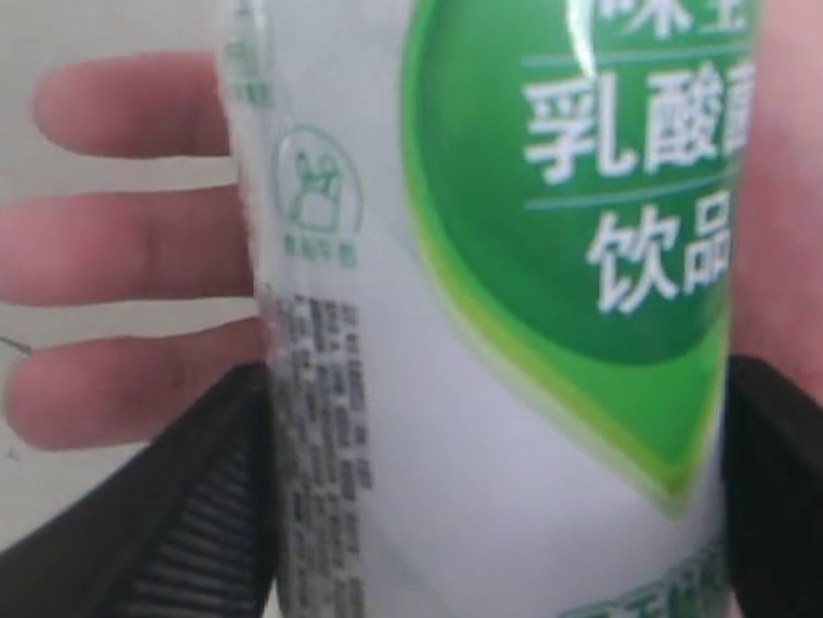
In gripper terms, how much left/right and up/down until the tool tip points at the bottle at (509, 230)?
right by 0.0 cm, then up by 4.0 cm
how far away is the bottle at (509, 230) from the camera in this shot
~8.3 cm
